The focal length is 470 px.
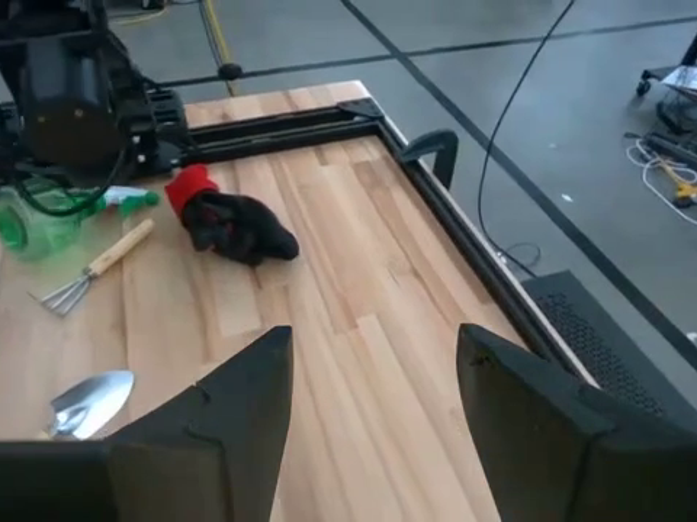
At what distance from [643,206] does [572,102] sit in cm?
90.5

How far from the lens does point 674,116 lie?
243.5cm

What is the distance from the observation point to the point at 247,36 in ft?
10.459

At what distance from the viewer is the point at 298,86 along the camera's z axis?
2719 millimetres

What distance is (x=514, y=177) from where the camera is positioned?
7.081 feet

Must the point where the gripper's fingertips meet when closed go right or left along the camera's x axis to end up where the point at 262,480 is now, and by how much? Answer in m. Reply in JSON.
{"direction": "left", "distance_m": 0.021}

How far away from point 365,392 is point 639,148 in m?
2.455

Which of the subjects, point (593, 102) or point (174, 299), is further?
point (593, 102)

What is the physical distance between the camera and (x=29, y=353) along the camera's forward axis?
0.457 meters

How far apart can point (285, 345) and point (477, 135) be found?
249.5cm

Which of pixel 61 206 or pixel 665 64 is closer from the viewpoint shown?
pixel 61 206

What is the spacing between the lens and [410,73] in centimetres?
285.8

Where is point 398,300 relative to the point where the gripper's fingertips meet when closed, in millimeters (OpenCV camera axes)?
(48, 25, 411)

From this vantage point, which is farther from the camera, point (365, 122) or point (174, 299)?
point (365, 122)

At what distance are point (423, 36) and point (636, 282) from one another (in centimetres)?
226.2

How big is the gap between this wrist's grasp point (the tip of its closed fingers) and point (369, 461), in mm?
328

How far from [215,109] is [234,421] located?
2.623ft

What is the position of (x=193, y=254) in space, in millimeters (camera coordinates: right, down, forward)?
(-185, -8, 556)

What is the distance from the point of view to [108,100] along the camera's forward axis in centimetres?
34.0

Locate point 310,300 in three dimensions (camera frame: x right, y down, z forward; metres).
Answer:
(-0.043, 0.044, 0.516)

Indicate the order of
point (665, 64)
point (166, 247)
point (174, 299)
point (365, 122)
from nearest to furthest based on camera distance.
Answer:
point (174, 299)
point (166, 247)
point (365, 122)
point (665, 64)

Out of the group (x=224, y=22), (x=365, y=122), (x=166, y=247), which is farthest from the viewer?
(x=224, y=22)

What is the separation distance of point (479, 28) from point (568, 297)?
10.441 ft

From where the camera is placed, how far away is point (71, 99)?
1.033 ft

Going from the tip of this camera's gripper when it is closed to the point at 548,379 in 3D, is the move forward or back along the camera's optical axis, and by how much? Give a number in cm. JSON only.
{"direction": "back", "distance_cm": 3.2}

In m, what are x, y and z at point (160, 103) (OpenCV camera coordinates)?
(-0.196, -0.163, 0.481)

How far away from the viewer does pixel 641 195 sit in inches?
82.20
